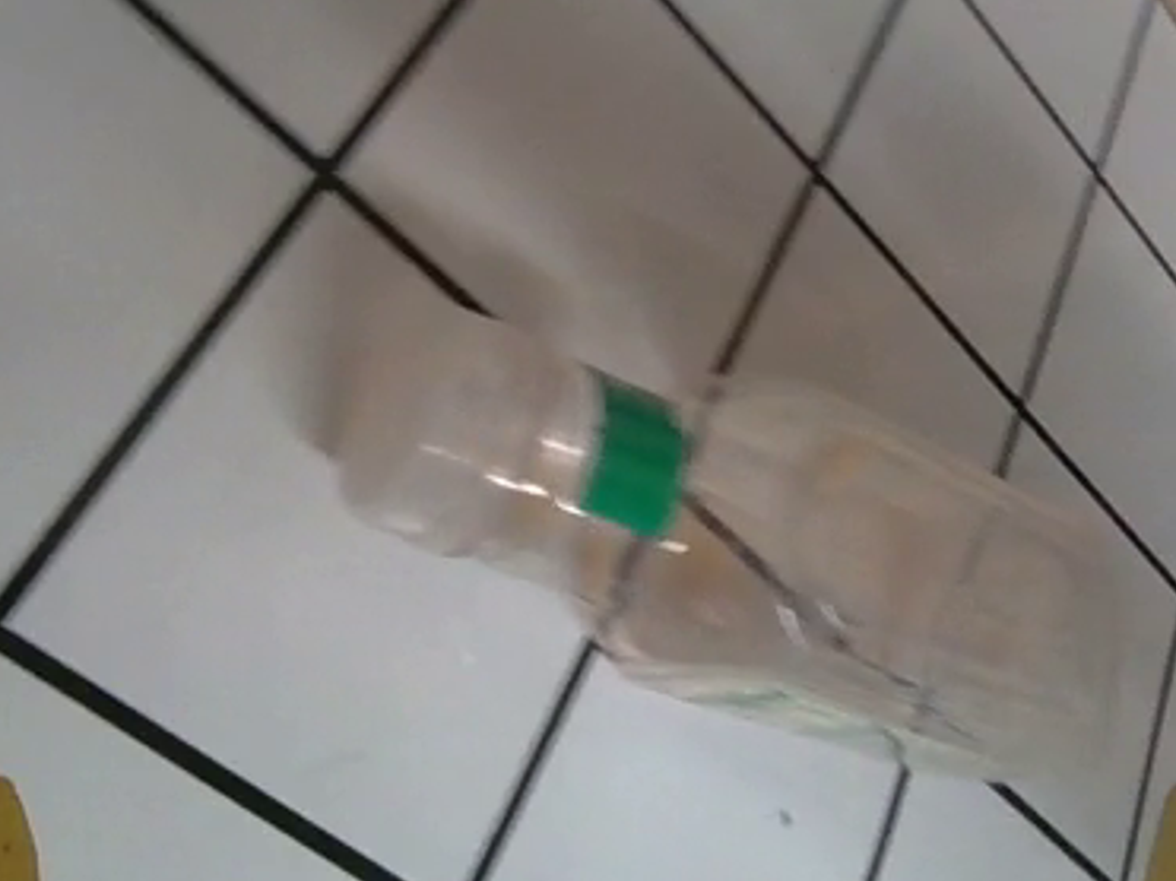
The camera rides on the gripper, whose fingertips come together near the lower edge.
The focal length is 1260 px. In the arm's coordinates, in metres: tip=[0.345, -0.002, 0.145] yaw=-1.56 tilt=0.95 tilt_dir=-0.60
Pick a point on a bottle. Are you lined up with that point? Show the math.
Bottle: pixel (775, 559)
Spot straight below the gripper: (63, 780)
Gap right in the image ≈ 0.115 m
Gap up in the image ≈ 0.040 m
Image right, in the arm's axes = (cos(yaw), sin(yaw)) = (cos(-1.56), sin(-1.56)) = (0.011, -1.000)
Image up, in the arm's axes = (-sin(yaw), cos(yaw)) = (1.000, 0.011)
Move = gap right × image right + gap up × image up = 0.115 × (0.011, -1.000) + 0.040 × (1.000, 0.011) = (0.041, -0.115) m
Goal = tip + move = (0.345, -0.002) + (0.041, -0.115) = (0.386, -0.117) m
Length of the move = √(0.041² + (-0.115)²) = 0.122 m
Lined up (within 0.02 m)? 0.122 ≥ 0.02, so no
